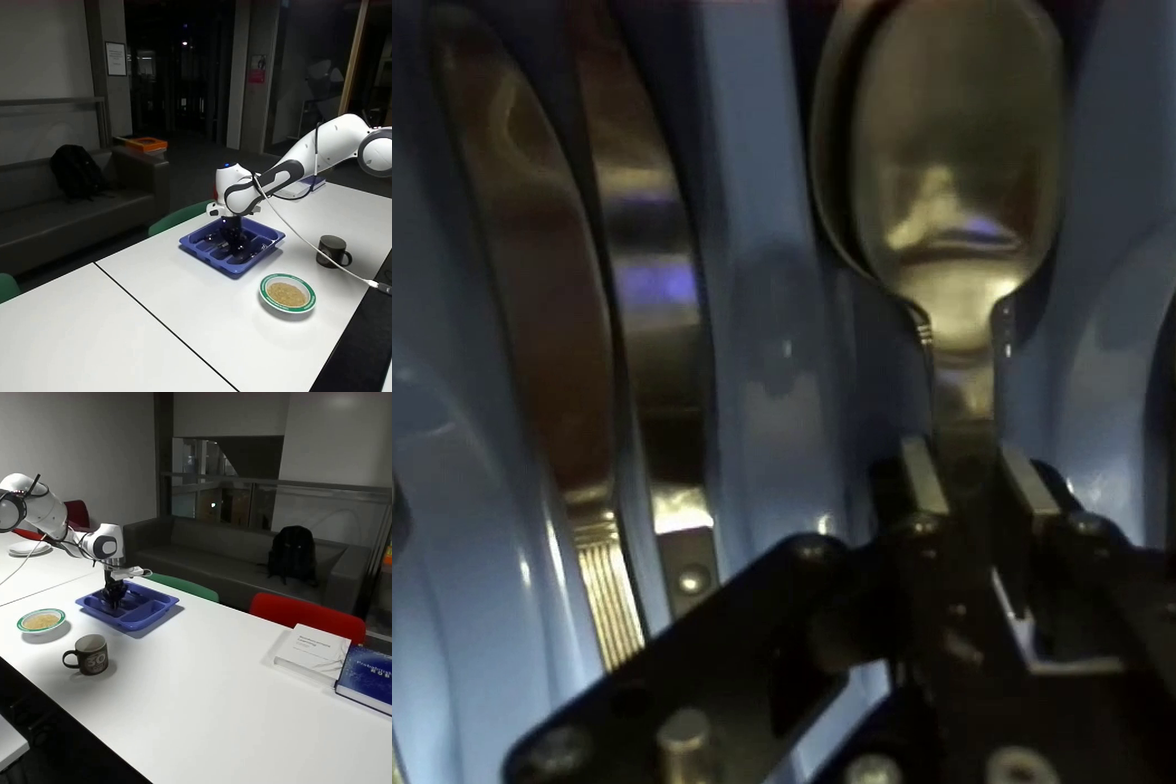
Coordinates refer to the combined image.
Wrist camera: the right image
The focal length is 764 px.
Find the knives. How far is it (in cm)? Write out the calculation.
Position in the image: (545, 291)
Edges: (508, 342), (610, 316)
Apparent size = √((610 − 508)² + (342 − 316)²) = 105 px
Real size ≈ 2.0 cm
Distance from the camera = focal length × real size ÷ apparent size = 764 × 2.0 ÷ 105 = 14.6 cm
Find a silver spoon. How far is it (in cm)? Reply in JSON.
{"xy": [960, 156], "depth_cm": 13.4}
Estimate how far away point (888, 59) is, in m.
0.128
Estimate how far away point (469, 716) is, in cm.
16.5
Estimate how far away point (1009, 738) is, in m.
0.076
